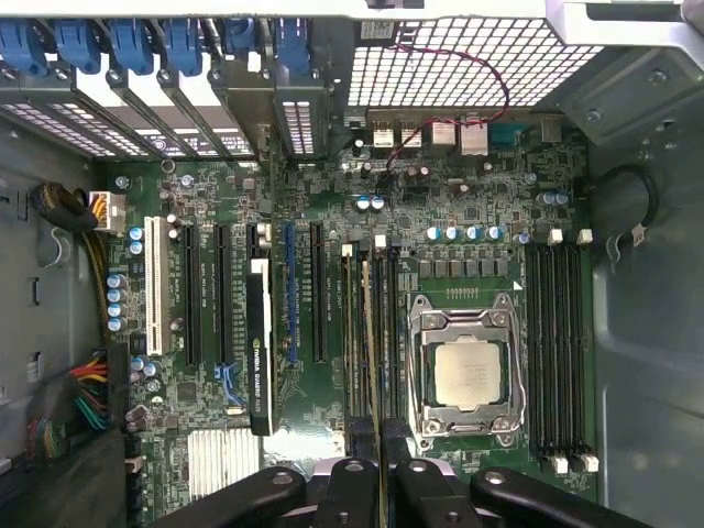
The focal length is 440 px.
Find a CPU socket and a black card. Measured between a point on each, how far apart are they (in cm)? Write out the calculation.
CPU socket: at (462, 375), depth ~ 28.4 cm
Black card: at (259, 342), depth ~ 21.6 cm
Difference across the image ~ 12.3 cm
Depth difference = 28.4 - 21.6 = 6.8 cm
Total distance = sqrt(difference across the image**2 + depth difference**2) = sqrt(12.3**2 + 6.8**2) = 14.1 cm
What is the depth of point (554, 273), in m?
0.295
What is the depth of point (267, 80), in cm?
17.8
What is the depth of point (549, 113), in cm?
26.7
